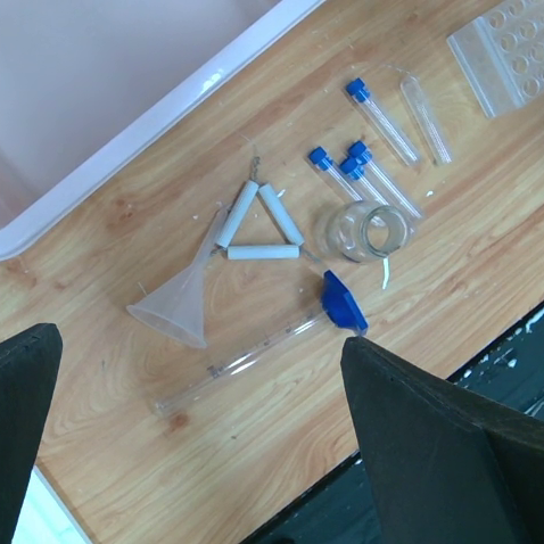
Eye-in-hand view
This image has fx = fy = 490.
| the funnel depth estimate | 0.35 m. |
